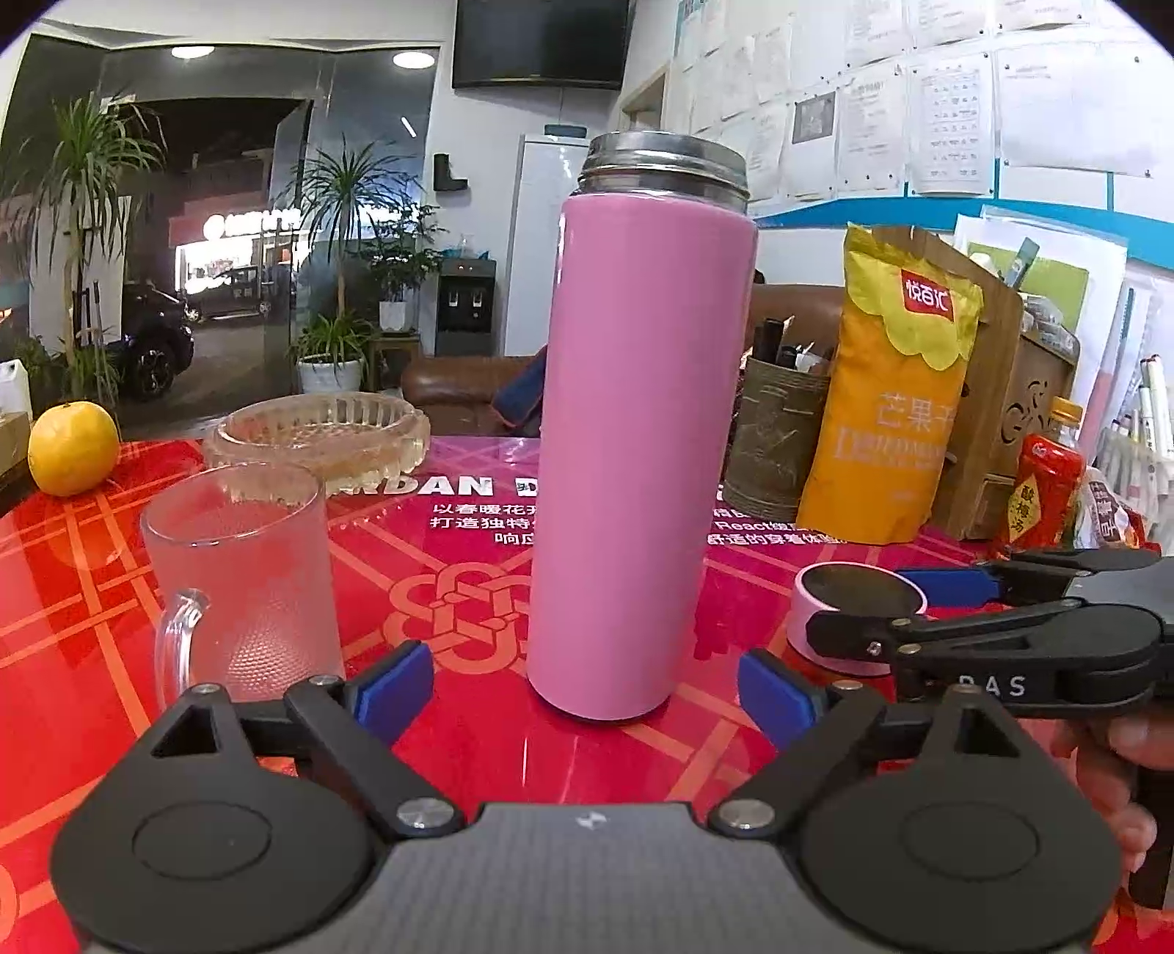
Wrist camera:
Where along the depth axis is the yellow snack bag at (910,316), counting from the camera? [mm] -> ~360 mm
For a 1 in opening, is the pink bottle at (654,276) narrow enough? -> nope
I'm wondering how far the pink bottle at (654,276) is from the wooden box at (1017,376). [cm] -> ~45.8 cm
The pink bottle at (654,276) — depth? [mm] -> ~156 mm
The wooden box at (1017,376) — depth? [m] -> ~0.396 m
